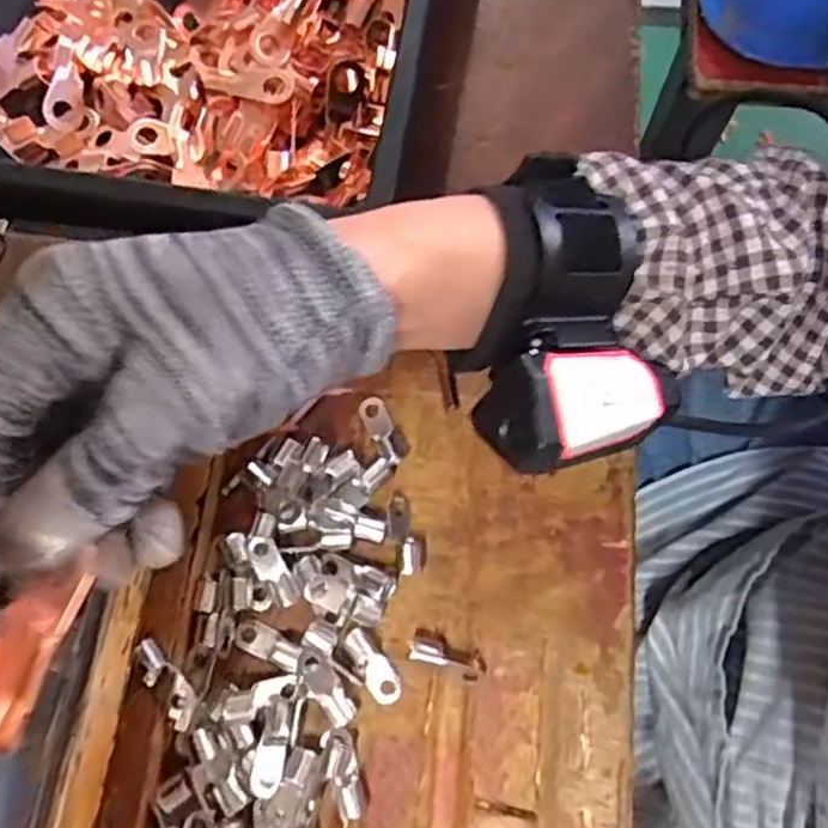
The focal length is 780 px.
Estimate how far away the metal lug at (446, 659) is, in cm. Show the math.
Edge pixels: (409, 644), (485, 668)
Actual size ≈ 3.2 cm
Size in pixels = √((485 − 409)² + (668 − 644)²) = 80 px
Depth = focal length × actual size / size in pixels = 780 × 3.2 / 80 = 31.2 cm
